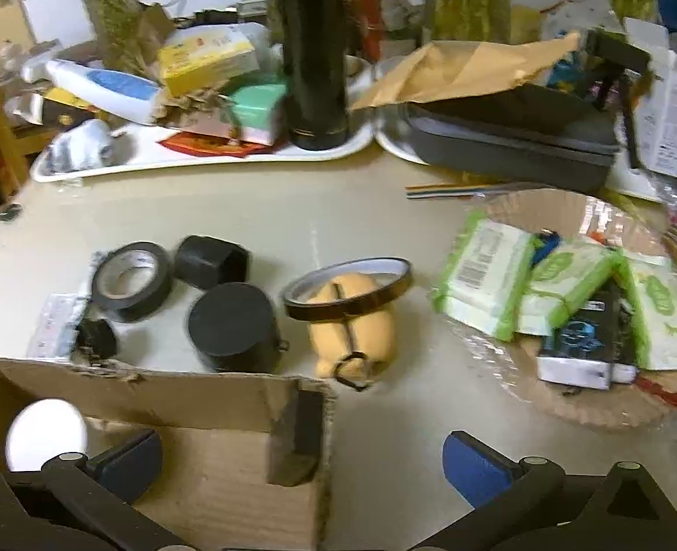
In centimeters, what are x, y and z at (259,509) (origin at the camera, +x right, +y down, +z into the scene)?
(-4.3, 12.9, 21.2)

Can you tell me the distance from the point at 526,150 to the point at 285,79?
24.1 centimetres

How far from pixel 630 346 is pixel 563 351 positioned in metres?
0.069

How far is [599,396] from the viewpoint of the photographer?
0.236 m

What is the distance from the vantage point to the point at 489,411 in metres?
0.255

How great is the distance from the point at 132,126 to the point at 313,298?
0.404 metres

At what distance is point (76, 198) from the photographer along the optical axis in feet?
1.377

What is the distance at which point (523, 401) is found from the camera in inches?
10.18

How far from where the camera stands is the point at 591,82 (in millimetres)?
439

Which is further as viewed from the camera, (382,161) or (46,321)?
(382,161)

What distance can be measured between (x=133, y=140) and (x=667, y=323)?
0.583m

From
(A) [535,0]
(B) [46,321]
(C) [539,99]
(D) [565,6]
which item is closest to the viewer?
(B) [46,321]

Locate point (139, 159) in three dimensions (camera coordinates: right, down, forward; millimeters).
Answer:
(-227, -141, 452)

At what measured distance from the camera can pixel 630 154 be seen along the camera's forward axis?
0.431m

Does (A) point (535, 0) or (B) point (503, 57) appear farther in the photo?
(A) point (535, 0)

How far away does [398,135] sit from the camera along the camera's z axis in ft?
1.452

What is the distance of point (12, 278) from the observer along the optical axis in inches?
13.58

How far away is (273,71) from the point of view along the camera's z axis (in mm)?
426

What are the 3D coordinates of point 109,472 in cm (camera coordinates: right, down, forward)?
(-5.5, 4.6, 8.5)

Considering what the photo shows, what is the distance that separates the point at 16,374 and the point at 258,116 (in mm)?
319

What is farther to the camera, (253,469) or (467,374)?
(467,374)

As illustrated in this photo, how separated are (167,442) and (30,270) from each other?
255 millimetres

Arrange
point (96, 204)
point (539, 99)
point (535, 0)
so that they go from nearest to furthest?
point (539, 99), point (96, 204), point (535, 0)
